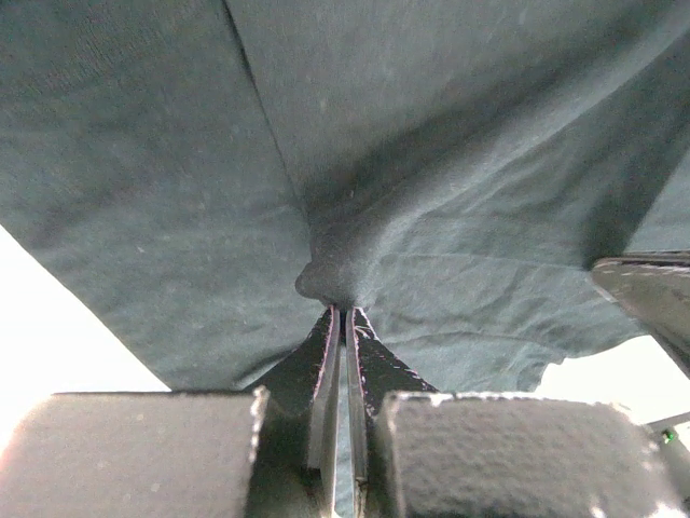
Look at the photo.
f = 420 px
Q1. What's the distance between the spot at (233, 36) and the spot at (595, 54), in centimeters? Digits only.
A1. 13.3

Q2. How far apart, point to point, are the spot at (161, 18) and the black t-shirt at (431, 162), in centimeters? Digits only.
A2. 10.3

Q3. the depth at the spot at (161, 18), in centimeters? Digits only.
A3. 11.6

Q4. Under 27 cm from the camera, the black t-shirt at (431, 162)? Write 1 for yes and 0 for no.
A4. 1

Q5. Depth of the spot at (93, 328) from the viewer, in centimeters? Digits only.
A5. 16.8

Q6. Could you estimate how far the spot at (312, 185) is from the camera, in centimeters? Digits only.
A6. 15.9

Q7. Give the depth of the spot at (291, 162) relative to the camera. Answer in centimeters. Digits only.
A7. 15.2

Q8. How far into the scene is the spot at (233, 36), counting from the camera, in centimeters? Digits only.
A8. 12.4

